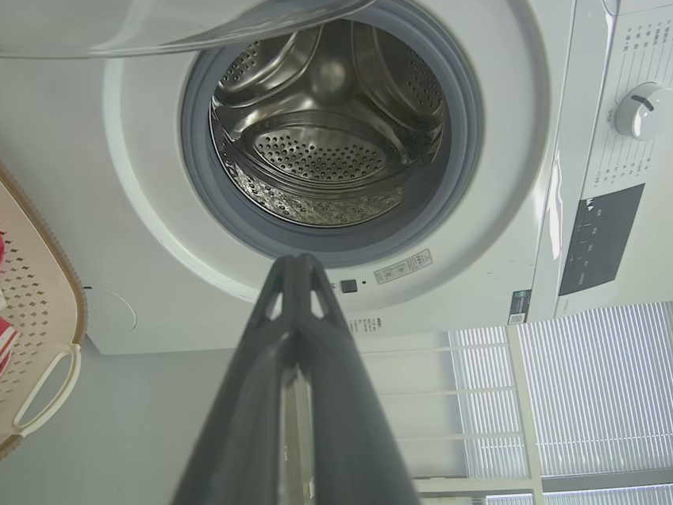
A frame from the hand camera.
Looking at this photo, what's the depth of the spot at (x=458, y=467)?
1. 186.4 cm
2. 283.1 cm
1
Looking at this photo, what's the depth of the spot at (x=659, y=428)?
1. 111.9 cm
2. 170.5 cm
2
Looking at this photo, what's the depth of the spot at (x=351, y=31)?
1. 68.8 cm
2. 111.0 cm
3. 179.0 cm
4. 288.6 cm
1
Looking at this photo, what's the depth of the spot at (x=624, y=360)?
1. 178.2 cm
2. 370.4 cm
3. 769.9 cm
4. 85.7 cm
1
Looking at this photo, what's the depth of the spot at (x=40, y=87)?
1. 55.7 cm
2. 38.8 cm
2
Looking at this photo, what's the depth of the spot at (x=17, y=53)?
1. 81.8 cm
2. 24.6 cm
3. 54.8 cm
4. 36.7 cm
4
